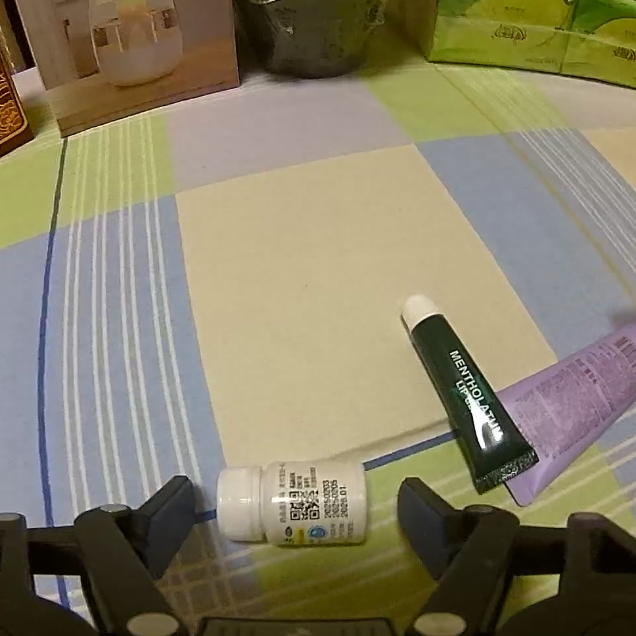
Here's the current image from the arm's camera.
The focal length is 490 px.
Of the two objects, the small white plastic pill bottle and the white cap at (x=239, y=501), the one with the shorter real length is the white cap.
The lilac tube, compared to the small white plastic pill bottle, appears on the right side in the image.
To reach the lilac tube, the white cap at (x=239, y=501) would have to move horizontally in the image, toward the right.
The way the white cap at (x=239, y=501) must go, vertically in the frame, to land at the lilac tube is up.
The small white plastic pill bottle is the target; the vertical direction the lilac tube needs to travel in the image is down.
